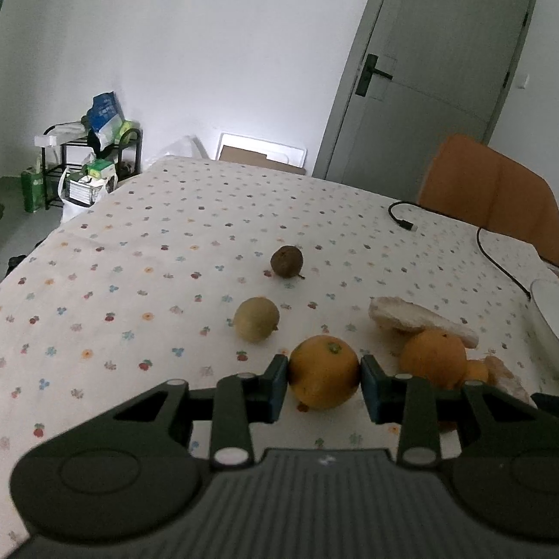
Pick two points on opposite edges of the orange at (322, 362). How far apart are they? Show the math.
Actual span ~ 3.5 cm
Edge pixels: (322, 334), (324, 409)
Span in the image = sqrt((324 - 322)**2 + (409 - 334)**2) = 75 px
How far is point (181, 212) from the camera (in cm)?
28.7
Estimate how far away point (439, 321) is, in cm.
21.3
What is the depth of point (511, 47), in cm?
116.8
